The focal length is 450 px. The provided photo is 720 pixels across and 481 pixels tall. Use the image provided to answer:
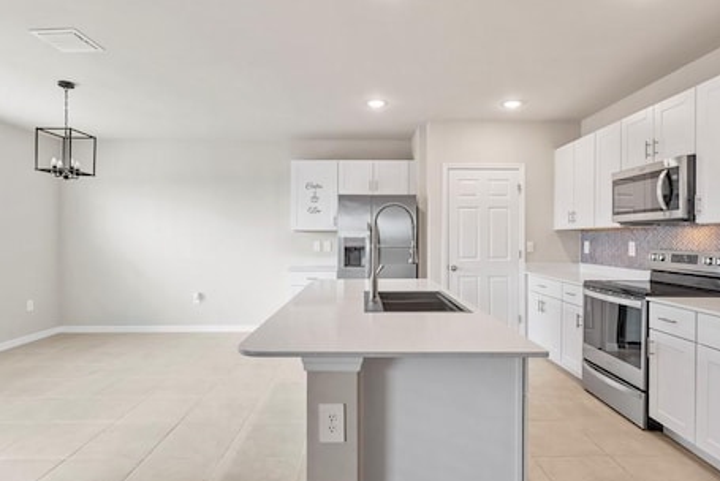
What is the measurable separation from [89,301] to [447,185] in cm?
475

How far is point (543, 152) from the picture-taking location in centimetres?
487

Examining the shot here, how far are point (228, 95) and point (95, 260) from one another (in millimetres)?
3315

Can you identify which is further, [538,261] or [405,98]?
[538,261]

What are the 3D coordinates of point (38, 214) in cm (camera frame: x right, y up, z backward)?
(-385, 32, -552)

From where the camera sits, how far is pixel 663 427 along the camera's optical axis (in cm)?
284

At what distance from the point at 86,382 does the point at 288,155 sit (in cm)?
332

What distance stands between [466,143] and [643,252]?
2.00m

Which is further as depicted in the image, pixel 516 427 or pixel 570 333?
pixel 570 333

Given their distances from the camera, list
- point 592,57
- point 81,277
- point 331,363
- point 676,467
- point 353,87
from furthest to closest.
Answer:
point 81,277 → point 353,87 → point 592,57 → point 676,467 → point 331,363

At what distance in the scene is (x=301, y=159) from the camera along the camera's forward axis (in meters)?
5.77

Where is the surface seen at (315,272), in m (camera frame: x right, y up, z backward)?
(-0.51, -0.38, -5.33)

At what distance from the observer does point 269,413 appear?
322cm

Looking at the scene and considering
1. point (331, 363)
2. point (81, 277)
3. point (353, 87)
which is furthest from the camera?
point (81, 277)

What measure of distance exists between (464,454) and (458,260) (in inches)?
131

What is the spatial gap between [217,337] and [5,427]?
8.69 feet

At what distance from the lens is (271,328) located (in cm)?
170

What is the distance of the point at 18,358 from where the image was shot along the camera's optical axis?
4.68 metres

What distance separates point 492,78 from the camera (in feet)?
11.6

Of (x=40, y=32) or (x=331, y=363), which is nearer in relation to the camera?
(x=331, y=363)

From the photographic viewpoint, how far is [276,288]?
19.4ft

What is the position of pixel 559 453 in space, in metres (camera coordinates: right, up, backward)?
(1.14, -1.22, -2.60)

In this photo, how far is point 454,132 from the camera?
4.84 m
